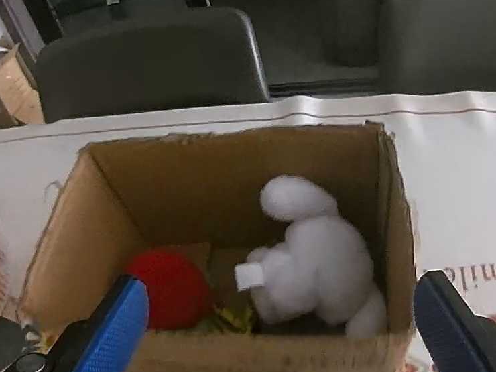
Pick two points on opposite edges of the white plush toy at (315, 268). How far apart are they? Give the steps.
Actual size ≈ 8.6 cm
Opposite edges: (308, 312), (328, 194)
Apparent size = sqrt((328 - 308)^2 + (312 - 194)^2) = 120 px
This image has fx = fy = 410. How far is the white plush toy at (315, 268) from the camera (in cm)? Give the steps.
Distance from the camera = focal length * actual size / apparent size = 410 * 8.6 / 120 = 29.4 cm
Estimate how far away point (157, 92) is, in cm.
56.5
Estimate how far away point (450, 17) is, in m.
0.50
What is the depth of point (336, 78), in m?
1.69
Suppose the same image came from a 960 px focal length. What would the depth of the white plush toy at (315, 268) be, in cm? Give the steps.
Distance from the camera = focal length * actual size / apparent size = 960 * 8.6 / 120 = 68.8 cm
